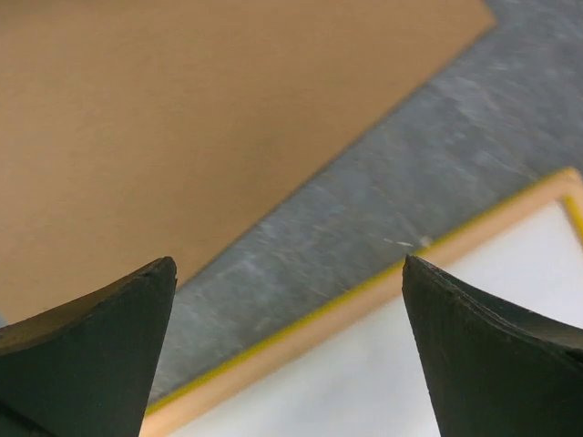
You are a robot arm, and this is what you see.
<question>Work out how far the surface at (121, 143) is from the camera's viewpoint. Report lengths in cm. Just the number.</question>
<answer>24.7</answer>
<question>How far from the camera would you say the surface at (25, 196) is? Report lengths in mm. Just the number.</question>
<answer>234</answer>
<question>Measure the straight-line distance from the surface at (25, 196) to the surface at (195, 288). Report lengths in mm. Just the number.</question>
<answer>116</answer>
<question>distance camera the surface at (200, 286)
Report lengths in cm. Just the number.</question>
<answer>25.5</answer>
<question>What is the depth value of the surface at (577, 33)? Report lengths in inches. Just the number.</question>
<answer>13.4</answer>
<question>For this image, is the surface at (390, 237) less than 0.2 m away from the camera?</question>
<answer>no</answer>
